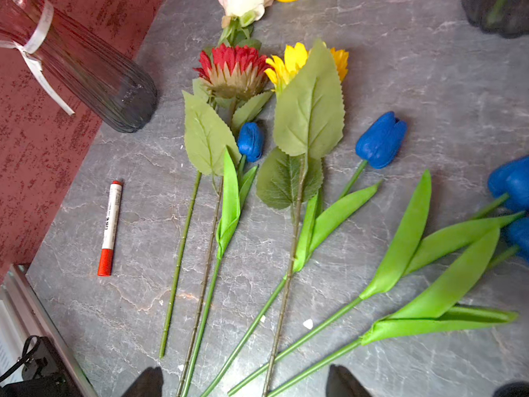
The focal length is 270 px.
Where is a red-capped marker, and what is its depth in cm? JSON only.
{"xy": [115, 195], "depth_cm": 42.6}
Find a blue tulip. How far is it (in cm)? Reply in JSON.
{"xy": [251, 135], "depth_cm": 30.7}
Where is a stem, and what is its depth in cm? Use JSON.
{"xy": [180, 251], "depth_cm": 35.0}
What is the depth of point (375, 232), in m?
0.25
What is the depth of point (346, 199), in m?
0.25
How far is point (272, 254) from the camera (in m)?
0.29
